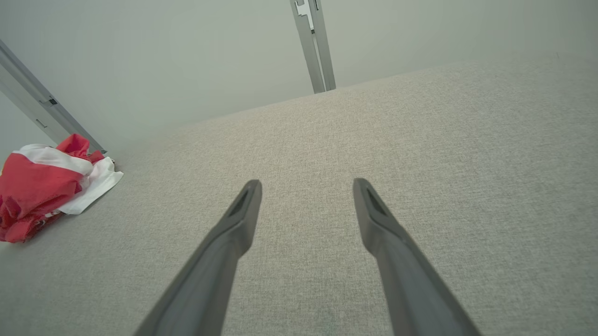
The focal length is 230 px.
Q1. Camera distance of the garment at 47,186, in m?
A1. 0.333 metres

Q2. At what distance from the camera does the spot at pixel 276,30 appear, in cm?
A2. 66.6 centimetres

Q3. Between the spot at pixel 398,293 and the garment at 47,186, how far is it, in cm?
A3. 49.2 centimetres

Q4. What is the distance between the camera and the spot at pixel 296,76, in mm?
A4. 750 millimetres

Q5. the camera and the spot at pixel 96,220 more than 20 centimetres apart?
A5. Yep

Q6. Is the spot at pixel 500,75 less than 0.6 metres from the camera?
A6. Yep

